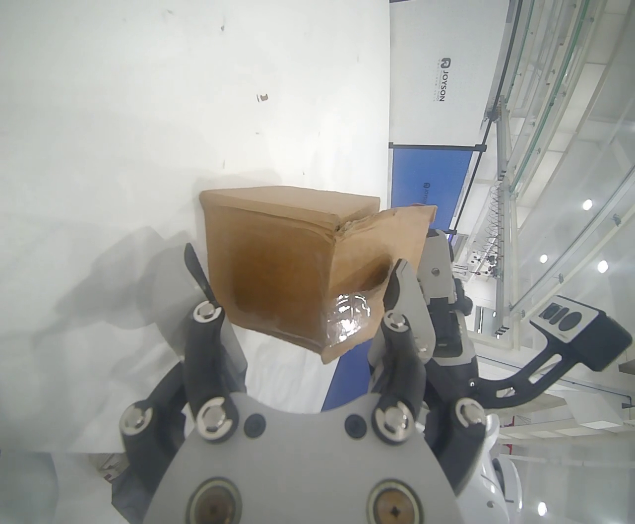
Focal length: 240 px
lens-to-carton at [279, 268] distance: 11 centimeters
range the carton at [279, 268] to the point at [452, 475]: 9 centimeters
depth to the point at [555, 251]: 442 centimeters
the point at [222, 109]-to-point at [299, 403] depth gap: 24 centimeters
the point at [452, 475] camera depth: 6 centimeters
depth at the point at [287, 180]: 20 centimeters
